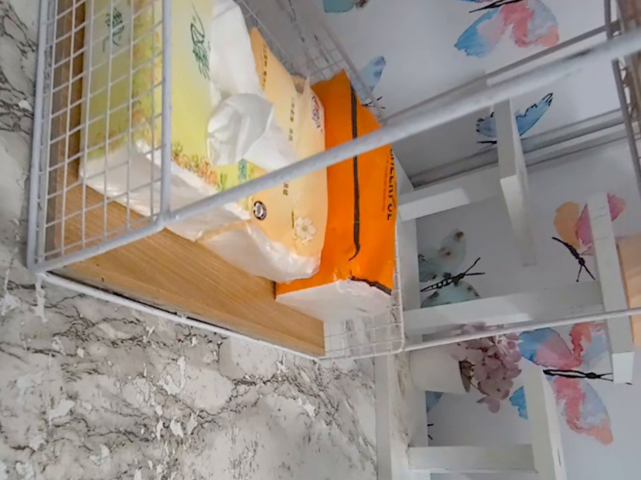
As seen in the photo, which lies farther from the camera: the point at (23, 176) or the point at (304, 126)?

the point at (304, 126)

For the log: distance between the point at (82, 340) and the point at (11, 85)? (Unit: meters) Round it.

0.12 m

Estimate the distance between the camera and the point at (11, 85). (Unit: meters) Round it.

0.23 m

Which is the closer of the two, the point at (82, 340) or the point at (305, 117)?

the point at (82, 340)

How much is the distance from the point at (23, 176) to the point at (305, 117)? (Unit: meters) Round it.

0.20 m

